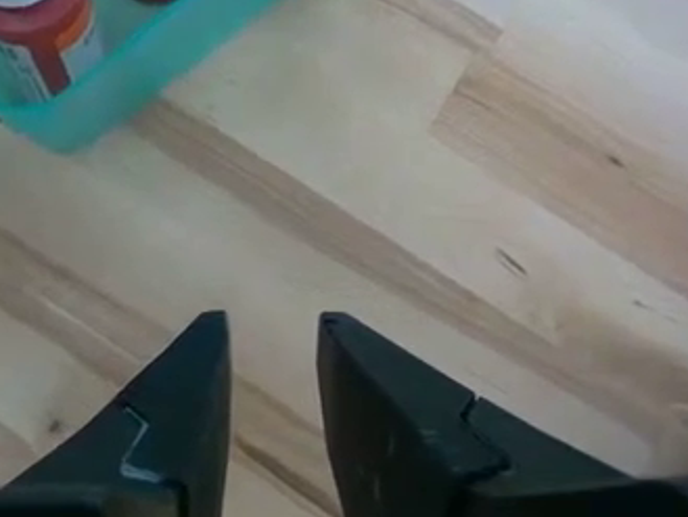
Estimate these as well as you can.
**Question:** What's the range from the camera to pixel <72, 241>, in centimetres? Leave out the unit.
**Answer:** 23.5

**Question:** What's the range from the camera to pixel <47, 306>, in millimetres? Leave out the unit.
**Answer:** 229

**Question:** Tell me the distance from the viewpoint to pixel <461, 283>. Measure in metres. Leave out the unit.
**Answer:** 0.264

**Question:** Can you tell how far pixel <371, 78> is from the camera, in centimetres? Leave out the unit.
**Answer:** 27.0

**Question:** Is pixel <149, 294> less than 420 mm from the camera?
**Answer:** yes

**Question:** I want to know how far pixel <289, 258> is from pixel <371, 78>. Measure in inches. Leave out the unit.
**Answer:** 3.1

